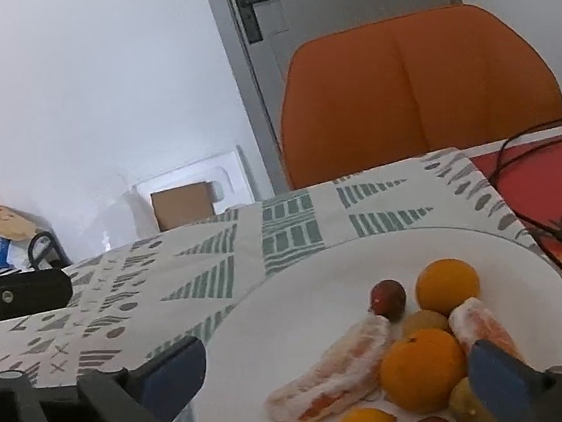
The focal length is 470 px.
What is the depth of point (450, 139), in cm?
77.5
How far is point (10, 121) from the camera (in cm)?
157.5
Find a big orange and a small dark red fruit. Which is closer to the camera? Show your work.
Big orange: at (421, 369), depth ≈ 21.0 cm
Small dark red fruit: at (387, 299), depth ≈ 28.2 cm
Comparison: 21.0 < 28.2
Answer: big orange
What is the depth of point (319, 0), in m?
1.524
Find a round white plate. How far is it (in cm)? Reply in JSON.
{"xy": [321, 275], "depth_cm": 31.4}
